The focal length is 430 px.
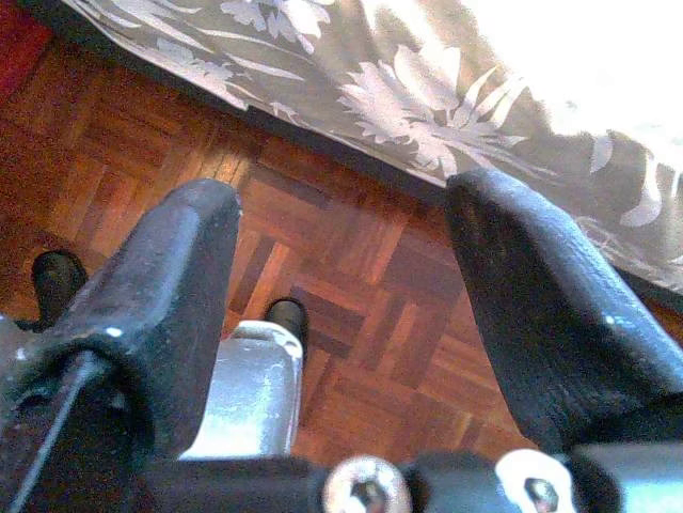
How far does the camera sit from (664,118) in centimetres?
28.0

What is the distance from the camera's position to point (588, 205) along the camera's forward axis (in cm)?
37.0

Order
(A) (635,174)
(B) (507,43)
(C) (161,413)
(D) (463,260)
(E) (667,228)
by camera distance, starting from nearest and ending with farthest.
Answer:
1. (C) (161,413)
2. (D) (463,260)
3. (B) (507,43)
4. (A) (635,174)
5. (E) (667,228)

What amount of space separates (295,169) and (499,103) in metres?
0.412

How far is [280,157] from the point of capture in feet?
2.173

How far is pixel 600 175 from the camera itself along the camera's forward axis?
0.324 metres

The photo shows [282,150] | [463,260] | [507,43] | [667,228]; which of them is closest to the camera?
[463,260]

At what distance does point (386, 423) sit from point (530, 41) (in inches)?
23.28

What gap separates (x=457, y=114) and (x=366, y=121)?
9.3 centimetres

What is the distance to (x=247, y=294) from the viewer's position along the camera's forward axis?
2.183 feet

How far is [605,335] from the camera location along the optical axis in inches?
2.21

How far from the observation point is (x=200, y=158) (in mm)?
654

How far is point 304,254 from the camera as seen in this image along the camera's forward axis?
67.2 cm

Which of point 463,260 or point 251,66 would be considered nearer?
point 463,260

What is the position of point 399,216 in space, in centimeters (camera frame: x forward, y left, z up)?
(68.0, -10.0, 5.9)

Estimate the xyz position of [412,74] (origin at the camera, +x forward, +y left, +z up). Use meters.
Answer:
(0.304, -0.054, 0.128)

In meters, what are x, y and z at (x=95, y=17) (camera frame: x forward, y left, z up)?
(0.412, 0.234, 0.229)

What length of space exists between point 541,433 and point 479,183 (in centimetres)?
4.6

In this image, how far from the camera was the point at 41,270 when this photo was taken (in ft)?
2.022

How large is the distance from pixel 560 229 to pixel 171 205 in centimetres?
6.3

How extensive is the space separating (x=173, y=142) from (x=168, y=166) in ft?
0.121

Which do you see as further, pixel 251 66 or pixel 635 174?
pixel 251 66

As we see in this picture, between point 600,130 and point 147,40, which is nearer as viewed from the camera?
point 600,130
